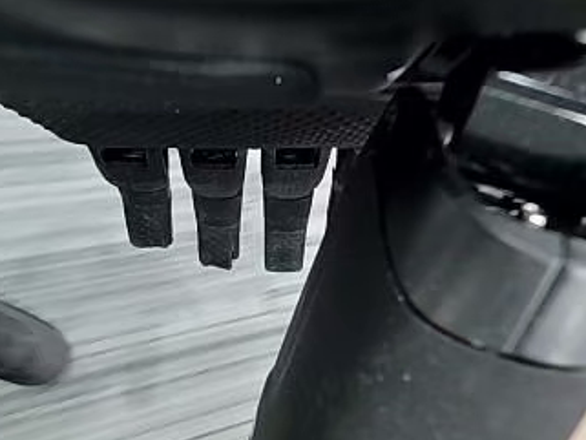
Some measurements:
Pixel (170, 439) lies at roughly 60.7 centimeters from the camera.
Pixel (316, 287) lies at a distance from pixel (132, 369) of about 57.3 centimeters.
Of pixel (521, 311) and pixel (55, 196), the one farther from the camera is pixel (55, 196).
Of pixel (395, 400) and pixel (59, 336), the shallower in depth is pixel (395, 400).
The range from the camera to pixel (132, 369) is 59.5 centimeters.
The range from the camera to pixel (316, 287) is 7.4 centimeters.
